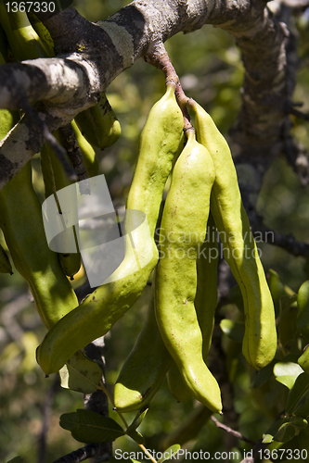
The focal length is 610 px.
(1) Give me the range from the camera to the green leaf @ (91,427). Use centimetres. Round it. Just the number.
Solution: 34
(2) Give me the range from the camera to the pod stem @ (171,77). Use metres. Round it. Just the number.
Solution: 0.33
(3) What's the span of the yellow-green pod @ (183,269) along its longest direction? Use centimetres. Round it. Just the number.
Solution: 14
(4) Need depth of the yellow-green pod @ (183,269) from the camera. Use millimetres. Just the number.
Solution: 306
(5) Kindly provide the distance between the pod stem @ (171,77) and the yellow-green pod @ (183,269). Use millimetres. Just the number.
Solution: 105
